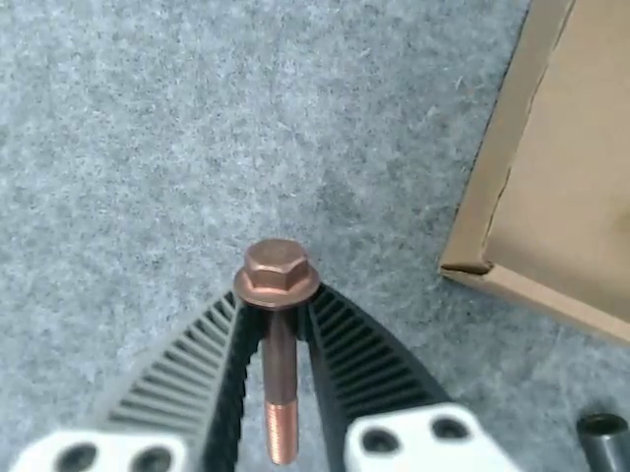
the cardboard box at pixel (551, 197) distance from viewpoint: 186mm
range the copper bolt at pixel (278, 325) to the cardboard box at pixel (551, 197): 136mm
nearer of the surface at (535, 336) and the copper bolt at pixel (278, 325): The copper bolt at pixel (278, 325)
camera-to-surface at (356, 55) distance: 182mm
